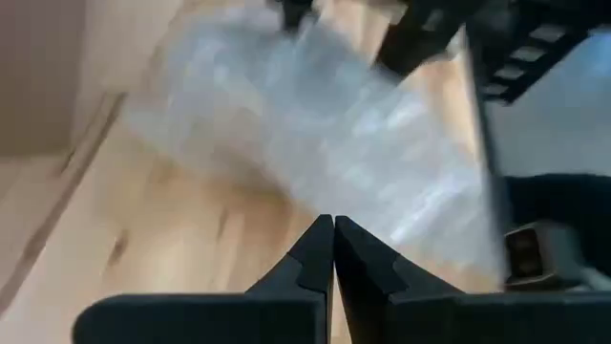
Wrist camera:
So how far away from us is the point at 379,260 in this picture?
7.0 cm
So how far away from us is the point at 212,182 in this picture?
24.3 cm
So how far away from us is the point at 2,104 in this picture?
22.1 cm
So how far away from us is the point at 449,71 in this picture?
34.0 cm
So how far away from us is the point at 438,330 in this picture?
4.0 cm
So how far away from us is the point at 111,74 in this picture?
27.2 cm
